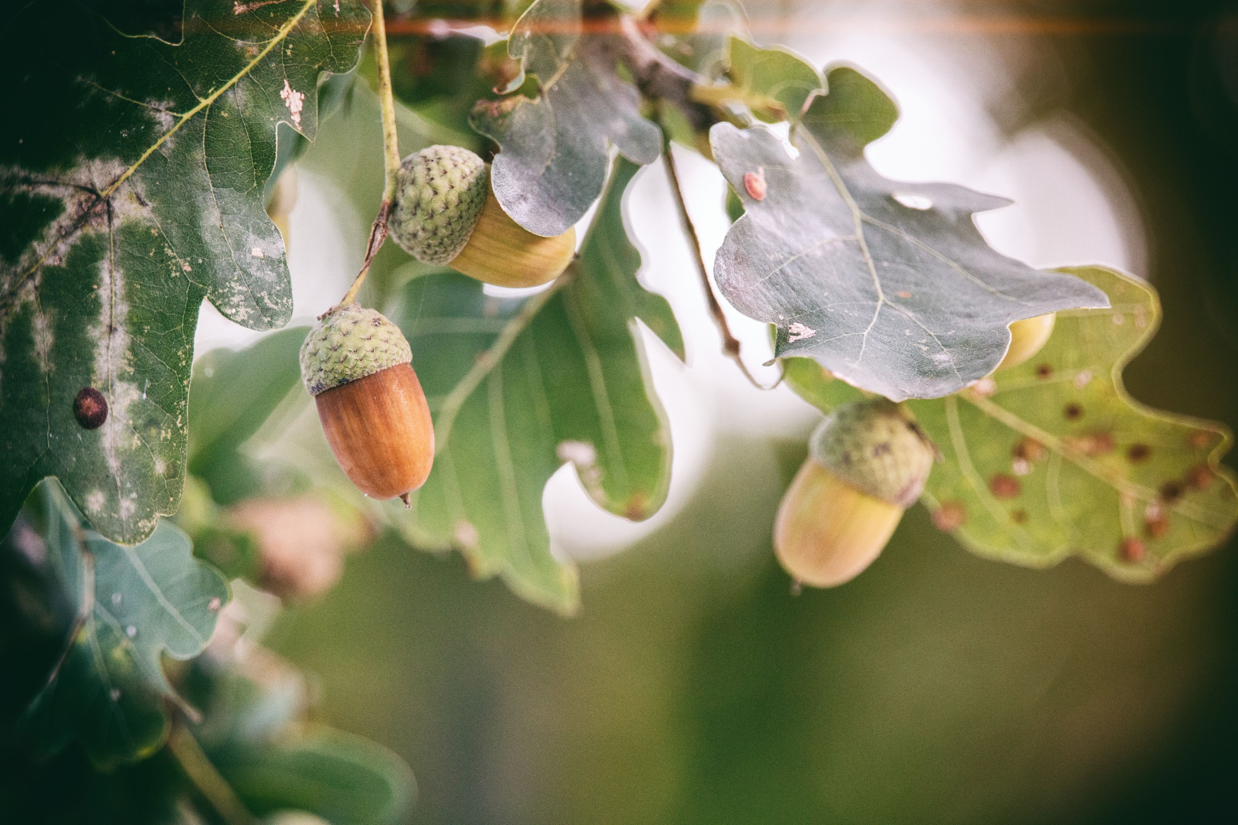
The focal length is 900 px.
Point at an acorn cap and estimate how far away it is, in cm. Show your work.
Location: (875, 450)
Endpoints: (821, 422), (927, 476)
Size in the image = sqrt((927 - 821)**2 + (476 - 422)**2) = 119 px
Physical size ~ 1.9 cm
Distance from the camera = focal length * physical size / size in the image = 900 * 1.9 / 119 = 14.4 cm
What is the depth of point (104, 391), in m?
0.104
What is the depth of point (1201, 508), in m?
0.154
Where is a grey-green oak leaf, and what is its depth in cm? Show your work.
Location: (870, 254)
Endpoints: (711, 135), (1004, 350)
Size in the image = sqrt((1004 - 711)**2 + (350 - 135)**2) = 363 px
Physical size ~ 4.4 cm
Distance from the camera = focal length * physical size / size in the image = 900 * 4.4 / 363 = 10.9 cm
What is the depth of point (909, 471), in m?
0.140
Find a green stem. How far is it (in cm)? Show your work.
Location: (703, 270)
Endpoints: (659, 119), (758, 388)
Size in the image = sqrt((758 - 659)**2 + (388 - 119)**2) = 287 px
Physical size ~ 3.8 cm
Distance from the camera = focal length * physical size / size in the image = 900 * 3.8 / 287 = 11.9 cm
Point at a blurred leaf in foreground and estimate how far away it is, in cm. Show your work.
Location: (118, 635)
Endpoints: (100, 766), (162, 521)
Size in the image = sqrt((162 - 100)**2 + (766 - 521)**2) = 253 px
Physical size ~ 3.9 cm
Distance from the camera = focal length * physical size / size in the image = 900 * 3.9 / 253 = 13.9 cm
